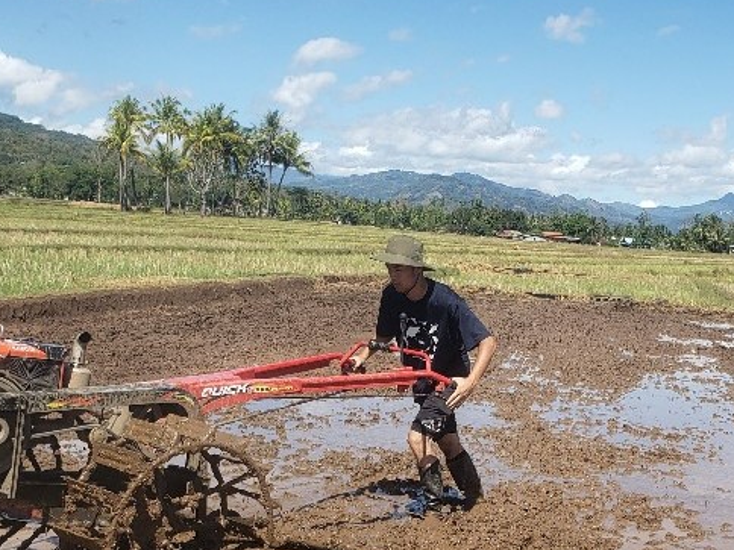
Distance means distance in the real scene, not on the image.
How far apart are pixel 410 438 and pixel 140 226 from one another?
41371 millimetres

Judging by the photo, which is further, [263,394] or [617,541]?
[617,541]

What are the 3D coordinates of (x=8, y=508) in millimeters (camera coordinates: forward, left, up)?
(4959, 1710, -1129)

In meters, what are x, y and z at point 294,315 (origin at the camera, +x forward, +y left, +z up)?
(19.95, 1.41, -0.83)

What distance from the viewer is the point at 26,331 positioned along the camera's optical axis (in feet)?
49.7

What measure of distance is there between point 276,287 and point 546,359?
11.2m

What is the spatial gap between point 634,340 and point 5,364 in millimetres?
15823

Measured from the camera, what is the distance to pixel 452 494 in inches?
282

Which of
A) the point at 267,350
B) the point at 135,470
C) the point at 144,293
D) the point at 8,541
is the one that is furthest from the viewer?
the point at 144,293

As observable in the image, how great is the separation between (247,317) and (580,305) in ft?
35.5

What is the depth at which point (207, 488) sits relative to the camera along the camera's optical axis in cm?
522

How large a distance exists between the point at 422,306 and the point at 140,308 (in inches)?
535

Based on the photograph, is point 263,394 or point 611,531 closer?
point 263,394

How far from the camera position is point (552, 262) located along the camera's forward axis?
4638 cm

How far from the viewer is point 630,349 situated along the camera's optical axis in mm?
17553

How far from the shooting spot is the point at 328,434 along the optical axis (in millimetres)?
9576

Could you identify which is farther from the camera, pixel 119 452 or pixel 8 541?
pixel 8 541

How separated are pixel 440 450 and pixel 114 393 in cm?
282

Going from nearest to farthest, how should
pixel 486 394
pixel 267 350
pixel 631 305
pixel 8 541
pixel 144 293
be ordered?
1. pixel 8 541
2. pixel 486 394
3. pixel 267 350
4. pixel 144 293
5. pixel 631 305

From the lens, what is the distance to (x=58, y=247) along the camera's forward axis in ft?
93.9

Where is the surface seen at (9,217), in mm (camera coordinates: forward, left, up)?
(45568, 15577, 2526)

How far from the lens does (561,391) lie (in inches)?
496

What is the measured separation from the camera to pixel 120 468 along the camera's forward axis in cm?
474
